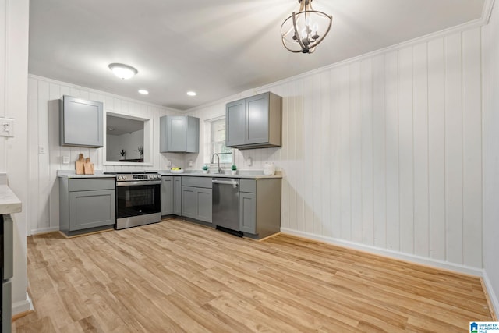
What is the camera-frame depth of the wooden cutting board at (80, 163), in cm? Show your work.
Edge pixels: (80, 153), (79, 174)
Physical size across the line of sight ≈ 35.3 cm
Apparent size = sqrt((80 - 79)^2 + (174 - 153)^2) = 21 px
Focal length ≈ 230 px
Distance = focal length * physical size / apparent size = 230 * 35.3 / 21 = 386.6 cm
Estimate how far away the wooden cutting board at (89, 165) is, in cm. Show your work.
Edge pixels: (88, 156), (89, 174)
Physical size across the line of sight ≈ 29.6 cm
Apparent size = sqrt((89 - 88)^2 + (174 - 156)^2) = 18 px
Distance = focal length * physical size / apparent size = 230 * 29.6 / 18 = 378.2 cm
